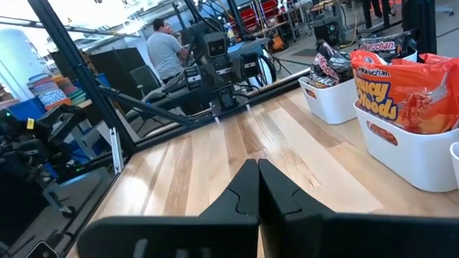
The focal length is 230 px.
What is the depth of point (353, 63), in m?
0.286
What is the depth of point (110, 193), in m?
0.519
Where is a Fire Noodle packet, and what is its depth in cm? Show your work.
Position in the image: (407, 89)
Edge pixels: (402, 127), (406, 60)
Apparent size = √((406 - 402)² + (127 - 60)²) = 67 px
Actual size ≈ 7.0 cm
Depth = focal length · actual size / apparent size = 230 · 7.0 / 67 = 24.0 cm
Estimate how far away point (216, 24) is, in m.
0.566
